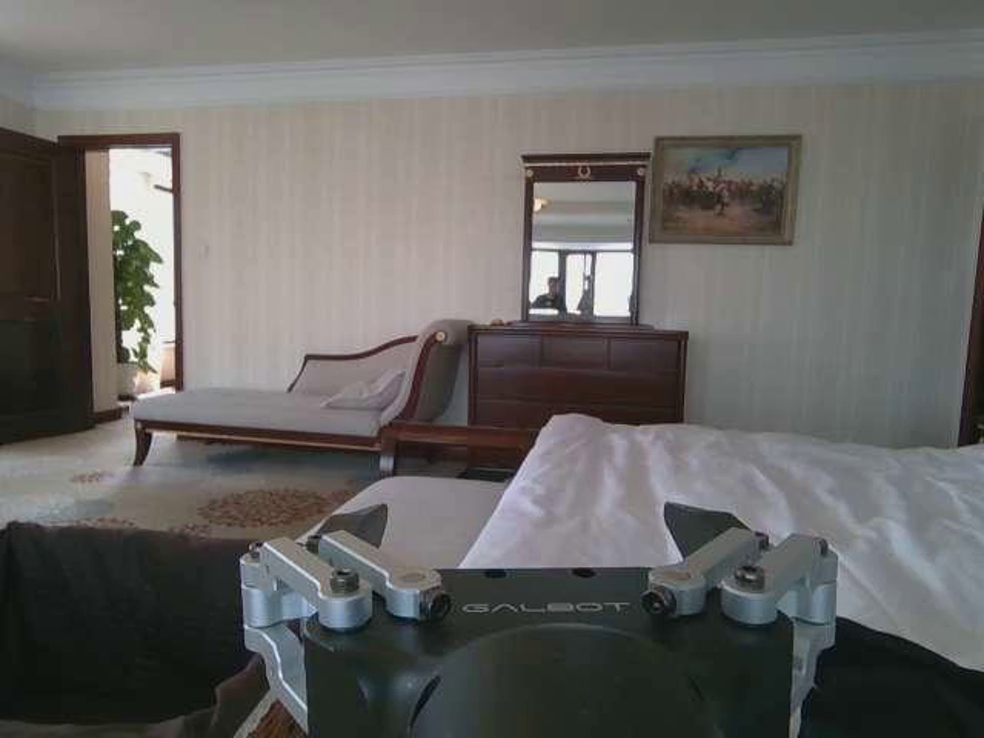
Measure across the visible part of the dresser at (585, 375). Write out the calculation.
Real span ≈ 112.0 cm
Endpoints: (469, 375), (684, 375)
Apparent span = 684 − 469 = 215 px
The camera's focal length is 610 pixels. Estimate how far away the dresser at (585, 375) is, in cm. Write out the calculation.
Distance from the camera = focal length × real span ÷ apparent span = 610 × 112.0 ÷ 215 = 317.8 cm
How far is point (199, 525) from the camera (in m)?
2.53
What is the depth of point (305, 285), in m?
3.88
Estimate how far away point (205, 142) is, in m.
3.91
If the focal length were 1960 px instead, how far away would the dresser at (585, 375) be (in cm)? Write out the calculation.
Distance from the camera = focal length × real span ÷ apparent span = 1960 × 112.0 ÷ 215 = 1021.0 cm
